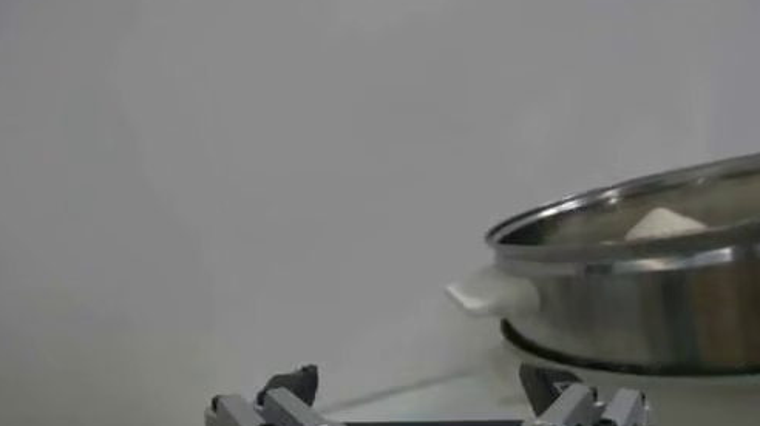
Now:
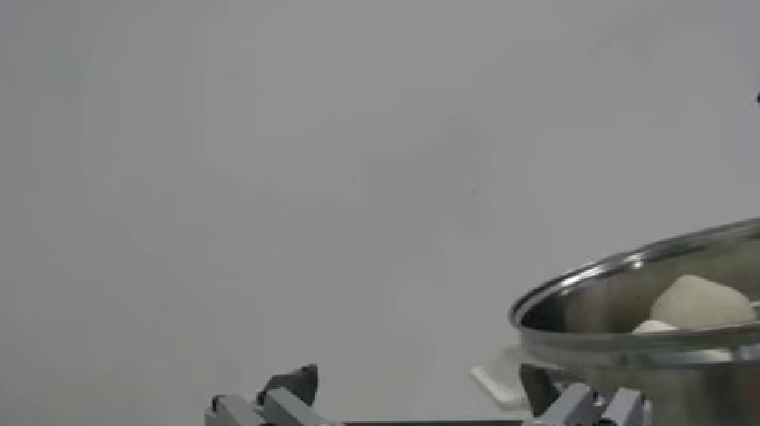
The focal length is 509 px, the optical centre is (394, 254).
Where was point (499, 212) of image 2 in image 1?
[485, 149]
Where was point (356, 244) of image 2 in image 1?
[342, 174]
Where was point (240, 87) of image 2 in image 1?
[229, 7]
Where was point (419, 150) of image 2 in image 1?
[409, 82]
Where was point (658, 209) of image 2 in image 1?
[640, 154]
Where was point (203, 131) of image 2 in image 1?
[190, 52]
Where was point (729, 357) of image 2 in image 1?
[682, 263]
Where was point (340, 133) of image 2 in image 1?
[330, 61]
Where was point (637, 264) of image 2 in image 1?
[613, 200]
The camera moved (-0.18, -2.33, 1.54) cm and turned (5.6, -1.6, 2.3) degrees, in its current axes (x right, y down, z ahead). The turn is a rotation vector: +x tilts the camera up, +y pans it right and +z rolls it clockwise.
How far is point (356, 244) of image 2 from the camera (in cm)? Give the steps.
Same point in image 1: (342, 174)
Lens distortion: small
Without the rotation = (342, 174) rotated by (-5.6, 1.6, -2.3) degrees = (355, 226)
Disparity in y = 226 − 244 = -18 px
Pixels from centre = 226 − 254 = -28 px
Depth = (focal length × move down − pixels from centre × move ahead) ÷ disparity = (509 × (-2.33) − (-28) × 1.54) ÷ (-18) = (-1185.97 − (-43.12)) ÷ (-18) = -1142.85 ÷ (-18) = 63.5 cm
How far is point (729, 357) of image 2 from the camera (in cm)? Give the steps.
Same point in image 1: (682, 263)
Lens distortion: small
Without the rotation = (682, 263) rotated by (-5.6, 1.6, -2.3) degrees = (704, 301)
Disparity in y = 301 − 357 = -56 px
Pixels from centre = 301 − 254 = 47 px
Depth = (focal length × move down − pixels from centre × move ahead) ÷ disparity = (509 × (-2.33) − 47 × 1.54) ÷ (-56) = (-1185.97 − 72.38) ÷ (-56) = -1258.35 ÷ (-56) = 22.5 cm
